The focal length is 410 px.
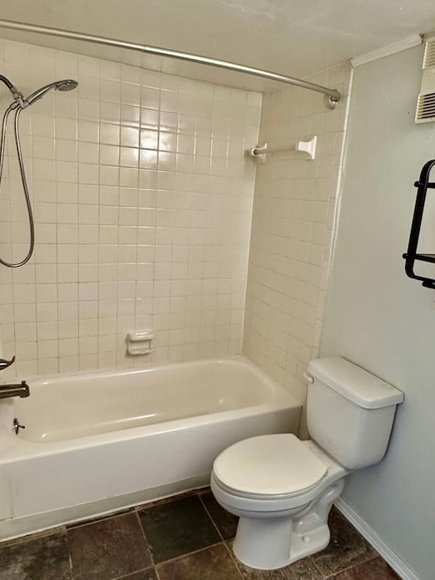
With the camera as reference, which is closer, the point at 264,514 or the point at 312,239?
the point at 264,514

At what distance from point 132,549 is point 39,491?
1.51ft

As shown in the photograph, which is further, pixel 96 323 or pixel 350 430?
pixel 96 323

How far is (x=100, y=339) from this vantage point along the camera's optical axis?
2.44 meters

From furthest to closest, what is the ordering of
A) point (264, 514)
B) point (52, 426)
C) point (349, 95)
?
1. point (52, 426)
2. point (349, 95)
3. point (264, 514)

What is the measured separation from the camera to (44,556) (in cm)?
168

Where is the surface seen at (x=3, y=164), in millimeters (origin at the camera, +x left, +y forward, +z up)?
(1051, 2029, 619)

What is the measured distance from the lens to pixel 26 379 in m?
2.30

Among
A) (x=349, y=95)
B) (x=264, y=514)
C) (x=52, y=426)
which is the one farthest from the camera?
(x=52, y=426)

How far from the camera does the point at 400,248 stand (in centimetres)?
162

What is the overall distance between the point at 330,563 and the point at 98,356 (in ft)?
5.20

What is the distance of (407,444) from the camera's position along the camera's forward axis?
1.62m

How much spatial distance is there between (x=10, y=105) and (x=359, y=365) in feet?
6.70

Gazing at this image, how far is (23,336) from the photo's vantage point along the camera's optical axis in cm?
226

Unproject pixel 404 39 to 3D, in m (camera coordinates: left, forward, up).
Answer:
(-0.71, 1.53, 0.96)

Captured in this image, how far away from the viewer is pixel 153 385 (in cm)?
257

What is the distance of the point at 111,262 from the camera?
7.75 ft

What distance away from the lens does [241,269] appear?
8.92ft

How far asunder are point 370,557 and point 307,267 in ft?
4.37

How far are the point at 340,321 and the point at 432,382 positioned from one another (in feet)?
1.73

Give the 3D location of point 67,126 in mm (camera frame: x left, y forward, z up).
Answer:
(769, 2108, 839)

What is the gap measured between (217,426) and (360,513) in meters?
0.76

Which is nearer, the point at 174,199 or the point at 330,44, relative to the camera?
the point at 330,44
